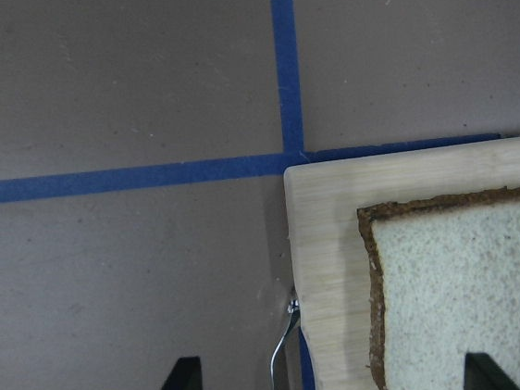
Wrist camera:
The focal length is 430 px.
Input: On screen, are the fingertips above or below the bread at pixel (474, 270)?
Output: Below
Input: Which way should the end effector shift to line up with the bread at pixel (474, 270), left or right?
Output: Right
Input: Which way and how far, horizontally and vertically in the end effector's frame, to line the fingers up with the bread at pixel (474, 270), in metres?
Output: Right 0.071 metres and up 0.023 metres
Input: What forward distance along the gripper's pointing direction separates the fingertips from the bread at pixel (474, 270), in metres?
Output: 0.046 metres
